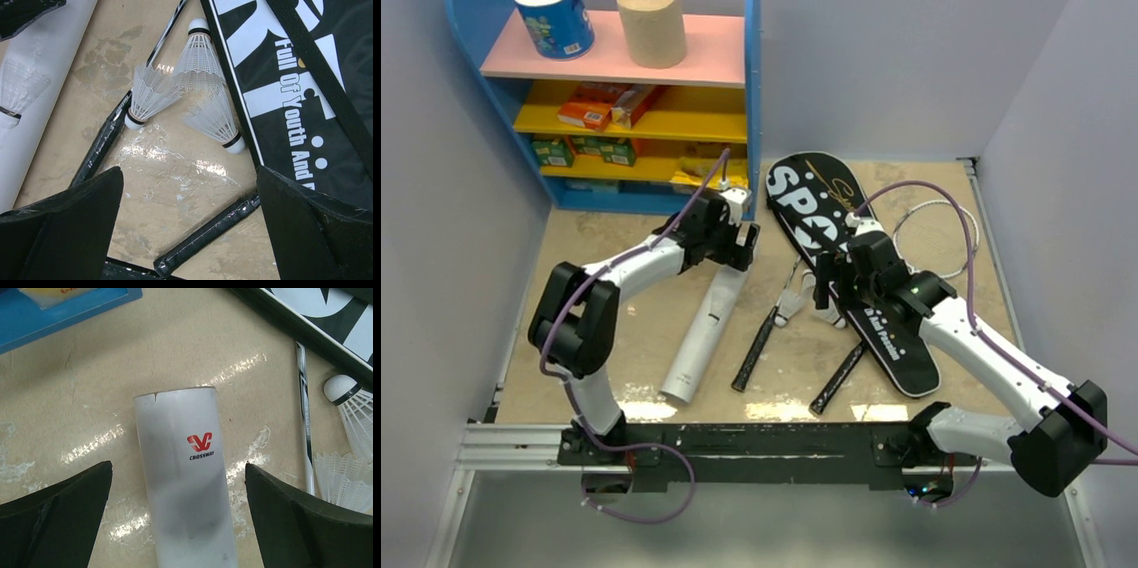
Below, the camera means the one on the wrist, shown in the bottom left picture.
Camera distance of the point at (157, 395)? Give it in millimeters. 152 mm
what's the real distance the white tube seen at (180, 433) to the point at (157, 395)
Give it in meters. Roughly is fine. 0.03 m
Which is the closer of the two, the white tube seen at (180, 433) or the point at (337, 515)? the point at (337, 515)
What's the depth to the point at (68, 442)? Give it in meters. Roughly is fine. 0.21 m
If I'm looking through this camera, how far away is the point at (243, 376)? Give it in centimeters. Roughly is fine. 22 cm
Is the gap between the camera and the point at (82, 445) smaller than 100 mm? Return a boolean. false
